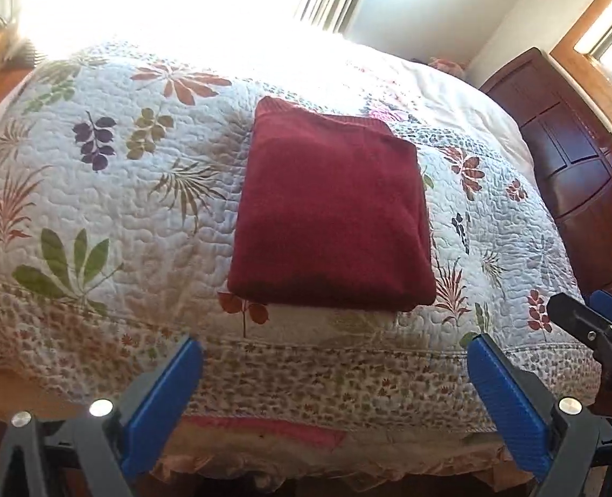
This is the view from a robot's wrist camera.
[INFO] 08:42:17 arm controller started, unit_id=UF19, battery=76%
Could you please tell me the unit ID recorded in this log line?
UF19
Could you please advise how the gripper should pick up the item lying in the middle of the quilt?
Grip it gently through all its layers and lift slowly so it stays folded.
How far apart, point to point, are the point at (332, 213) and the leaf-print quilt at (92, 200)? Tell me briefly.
roughly 29.1 cm
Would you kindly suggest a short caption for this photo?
Folded red cloth on a leaf-print quilt
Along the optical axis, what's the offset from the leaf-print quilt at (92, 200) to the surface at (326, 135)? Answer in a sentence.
The surface at (326, 135) is farther by 9.5 cm.
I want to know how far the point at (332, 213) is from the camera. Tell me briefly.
Roughly 36.7 cm.
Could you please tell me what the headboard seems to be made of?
It seems to be made of dark, reddish-brown wood.
